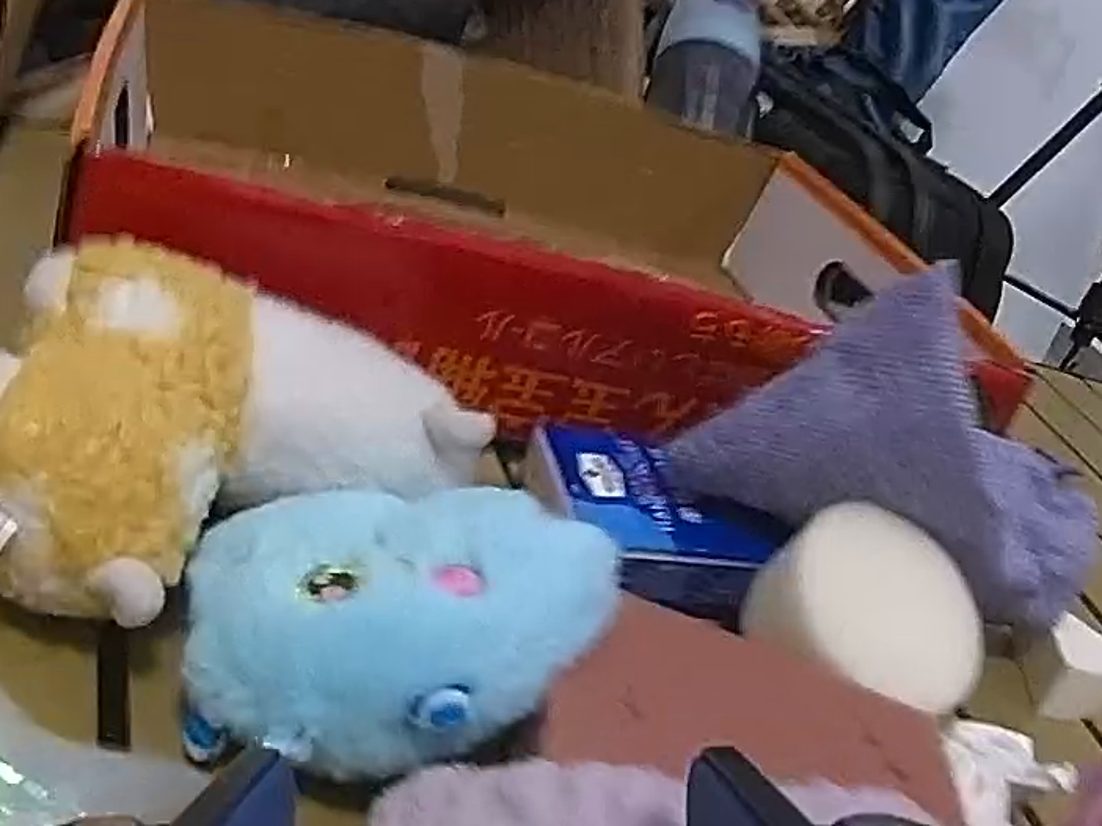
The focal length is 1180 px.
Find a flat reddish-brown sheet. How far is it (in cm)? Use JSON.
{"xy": [746, 704], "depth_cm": 24.1}
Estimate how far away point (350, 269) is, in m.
0.309
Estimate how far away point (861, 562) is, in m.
0.283
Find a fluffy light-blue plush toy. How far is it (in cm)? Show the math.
Location: (385, 625)
Edges: (183, 638), (602, 632)
Apparent span = sqrt((602 - 183)^2 + (638 - 632)^2) = 419 px
Actual span ≈ 8.1 cm
Depth = focal length * actual span / apparent span = 1180 * 8.1 / 419 = 22.8 cm
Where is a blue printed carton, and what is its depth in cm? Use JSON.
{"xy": [652, 515], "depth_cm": 31.5}
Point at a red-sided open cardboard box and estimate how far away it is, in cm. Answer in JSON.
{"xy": [448, 280], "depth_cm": 31.7}
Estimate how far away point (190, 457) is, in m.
0.238
